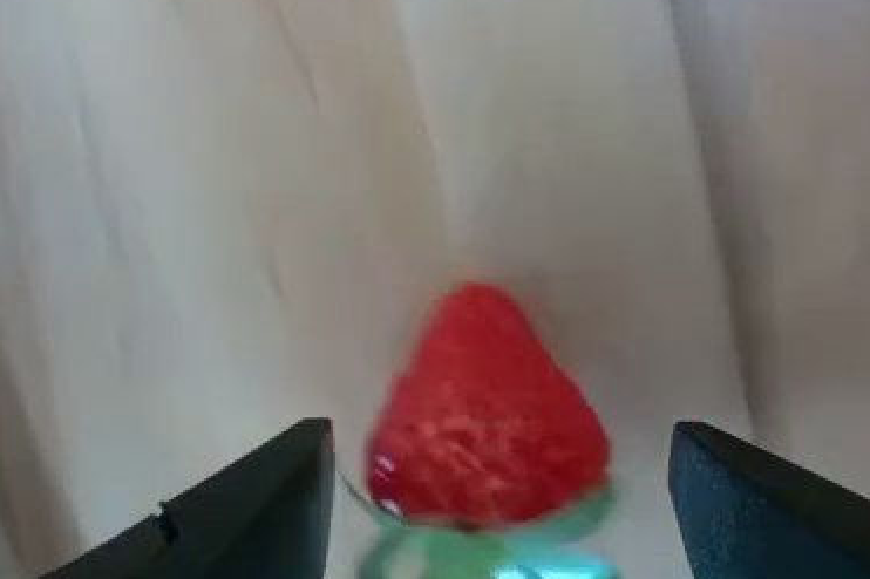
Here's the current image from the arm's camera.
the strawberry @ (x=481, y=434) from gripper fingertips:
1.5 cm
